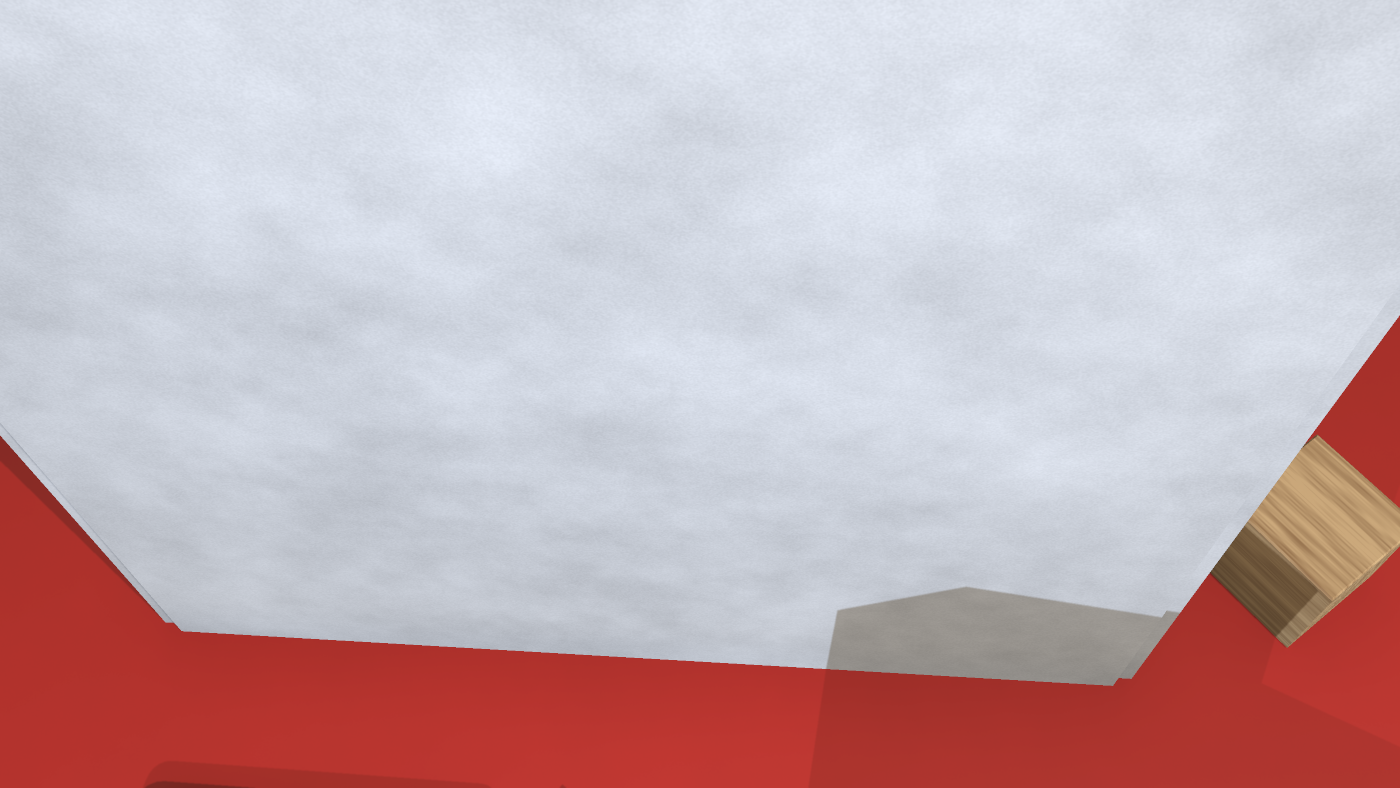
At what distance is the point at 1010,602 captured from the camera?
20.89 inches

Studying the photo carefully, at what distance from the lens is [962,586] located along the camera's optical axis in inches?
20.51

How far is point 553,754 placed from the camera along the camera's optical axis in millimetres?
587

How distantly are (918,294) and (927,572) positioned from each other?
17.3 cm

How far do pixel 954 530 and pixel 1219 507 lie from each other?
83mm

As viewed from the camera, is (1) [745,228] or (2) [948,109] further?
(1) [745,228]

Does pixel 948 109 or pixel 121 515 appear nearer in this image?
pixel 948 109

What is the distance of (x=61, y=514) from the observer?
0.642 metres

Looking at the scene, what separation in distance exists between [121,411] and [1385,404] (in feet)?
1.761

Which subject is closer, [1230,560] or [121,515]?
[121,515]

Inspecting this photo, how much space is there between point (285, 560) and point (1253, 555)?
0.381 m

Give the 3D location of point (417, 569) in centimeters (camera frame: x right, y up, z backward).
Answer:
(-10.5, -6.5, -54.0)

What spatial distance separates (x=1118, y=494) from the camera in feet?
1.481

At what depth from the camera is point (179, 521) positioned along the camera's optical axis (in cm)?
51.6

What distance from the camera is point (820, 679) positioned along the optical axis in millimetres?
601

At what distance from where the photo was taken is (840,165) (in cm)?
32.4

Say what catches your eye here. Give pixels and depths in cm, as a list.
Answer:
- block [1309, 542]: 57.3 cm

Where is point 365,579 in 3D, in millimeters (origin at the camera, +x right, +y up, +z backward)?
(-127, -70, -552)
